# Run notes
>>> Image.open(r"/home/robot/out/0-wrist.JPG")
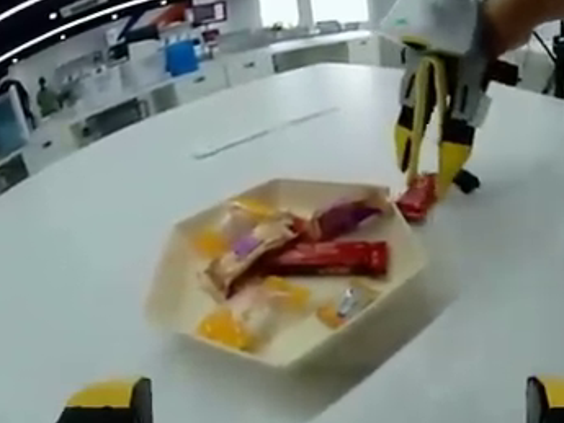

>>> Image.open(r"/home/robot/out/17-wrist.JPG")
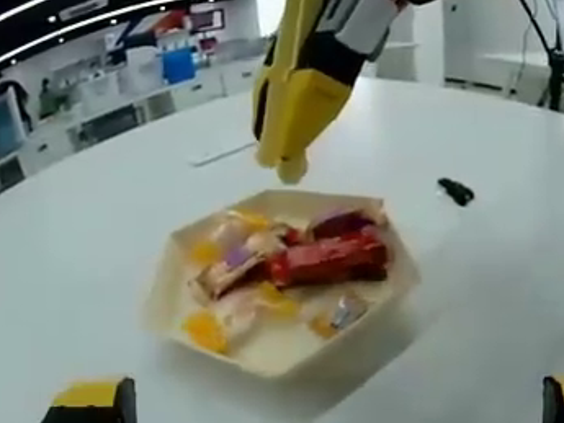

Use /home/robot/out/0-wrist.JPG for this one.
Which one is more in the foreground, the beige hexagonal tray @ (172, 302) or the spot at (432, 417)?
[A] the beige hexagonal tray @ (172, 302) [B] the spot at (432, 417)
B
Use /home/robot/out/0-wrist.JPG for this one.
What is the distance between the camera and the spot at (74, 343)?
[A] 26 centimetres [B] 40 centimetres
A
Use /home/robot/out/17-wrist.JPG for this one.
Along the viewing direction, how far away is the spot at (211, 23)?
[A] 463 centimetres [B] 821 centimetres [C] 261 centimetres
A
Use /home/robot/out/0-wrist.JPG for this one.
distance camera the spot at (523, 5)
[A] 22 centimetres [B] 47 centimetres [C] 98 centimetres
A
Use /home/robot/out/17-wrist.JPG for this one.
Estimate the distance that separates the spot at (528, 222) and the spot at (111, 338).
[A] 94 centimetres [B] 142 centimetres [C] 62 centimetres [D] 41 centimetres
D
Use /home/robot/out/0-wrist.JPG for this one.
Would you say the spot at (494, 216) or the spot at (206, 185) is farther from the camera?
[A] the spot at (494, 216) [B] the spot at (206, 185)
B
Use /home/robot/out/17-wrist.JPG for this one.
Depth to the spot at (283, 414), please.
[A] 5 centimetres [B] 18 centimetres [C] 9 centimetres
B
